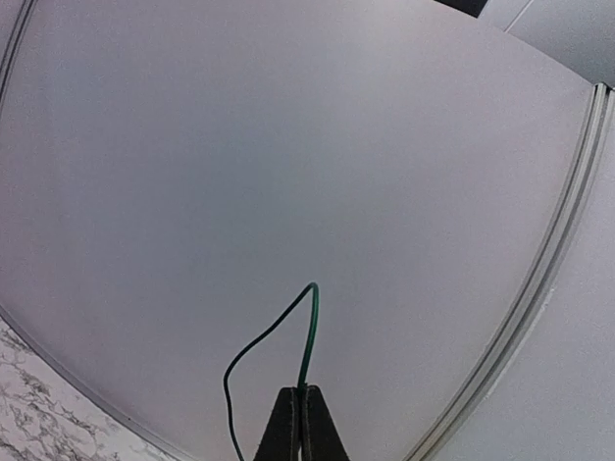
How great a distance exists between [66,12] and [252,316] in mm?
769

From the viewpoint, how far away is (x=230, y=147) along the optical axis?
0.479 m

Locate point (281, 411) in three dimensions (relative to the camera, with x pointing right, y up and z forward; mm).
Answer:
(-6, -46, 77)

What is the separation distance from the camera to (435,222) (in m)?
0.438

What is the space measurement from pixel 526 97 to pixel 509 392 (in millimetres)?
408

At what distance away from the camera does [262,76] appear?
454 mm

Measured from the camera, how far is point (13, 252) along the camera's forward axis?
629 millimetres

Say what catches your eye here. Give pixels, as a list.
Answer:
- thin dark cable (312, 330)

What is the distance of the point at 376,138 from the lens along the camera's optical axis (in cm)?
43.8

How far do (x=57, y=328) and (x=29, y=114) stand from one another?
0.505 metres

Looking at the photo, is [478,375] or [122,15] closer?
[478,375]

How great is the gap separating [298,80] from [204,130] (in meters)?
0.160

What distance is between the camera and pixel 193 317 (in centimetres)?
53.1

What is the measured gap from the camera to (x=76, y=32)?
51.0cm

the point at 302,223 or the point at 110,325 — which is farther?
the point at 110,325

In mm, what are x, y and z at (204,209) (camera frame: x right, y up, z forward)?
(-157, 32, 500)

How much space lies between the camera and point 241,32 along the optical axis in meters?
0.450

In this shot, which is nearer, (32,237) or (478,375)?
(478,375)
